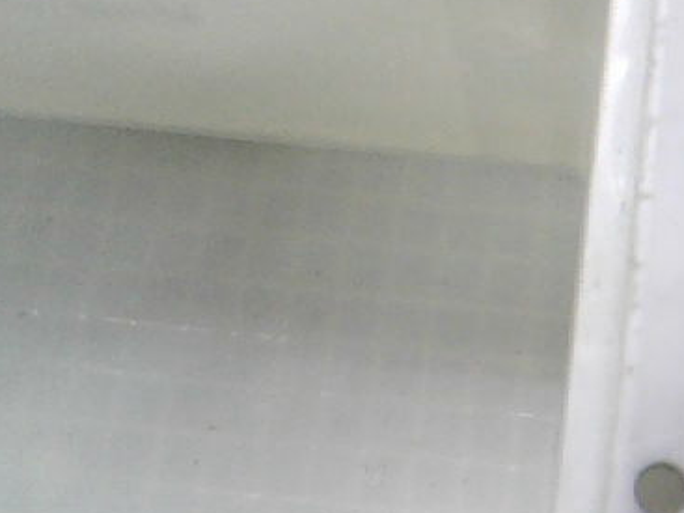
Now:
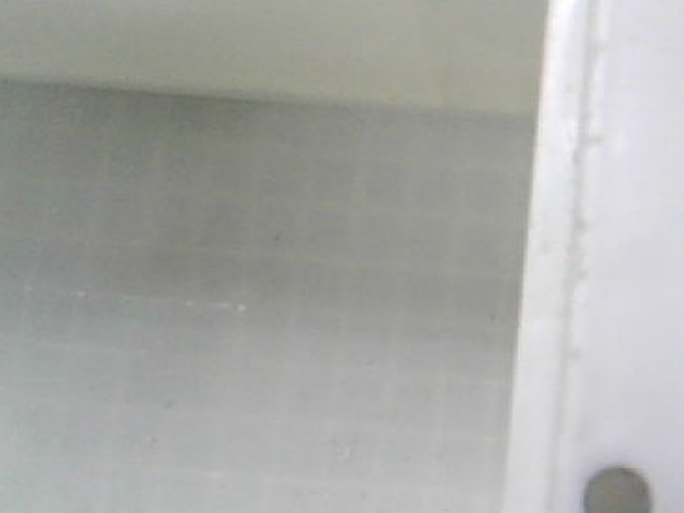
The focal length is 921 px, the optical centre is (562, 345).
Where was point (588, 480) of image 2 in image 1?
[637, 474]
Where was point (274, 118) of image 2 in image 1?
[318, 163]
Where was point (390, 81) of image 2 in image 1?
[428, 131]
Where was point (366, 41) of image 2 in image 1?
[408, 96]
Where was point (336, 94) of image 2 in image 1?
[377, 142]
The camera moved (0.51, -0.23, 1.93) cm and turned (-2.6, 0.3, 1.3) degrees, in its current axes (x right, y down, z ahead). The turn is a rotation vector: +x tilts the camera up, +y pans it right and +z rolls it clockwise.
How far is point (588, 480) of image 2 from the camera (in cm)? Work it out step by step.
Match in image 1: (637, 474)
Lens distortion: small
Without the rotation = (637, 474) rotated by (2.6, -0.3, -1.3) degrees = (634, 430)
Shift in y = 430 - 480 = -50 px
Pixels from centre = 430 - 345 = 85 px
Depth = (focal length · move down - pixels from centre · move ahead) / shift = (921 · (-0.23) - 85 · 1.93) / (-50) = (-211.83 - 164.05) / (-50) = -375.88 / (-50) = 7.5 cm
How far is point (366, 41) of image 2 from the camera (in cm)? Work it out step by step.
Match in image 1: (408, 96)
Lens distortion: small
Without the rotation = (408, 96) rotated by (2.6, -0.3, -1.3) degrees = (395, 54)
Shift in x = 395 - 366 = 29 px
Pixels from centre = 395 - 562 = -167 px
Depth = (focal length · move right - pixels from centre · move ahead) / shift = (921 · 0.51 - (-167) · 1.93) / 29 = (469.71 - (-322.31)) / 29 = 792.02 / 29 = 27.3 cm
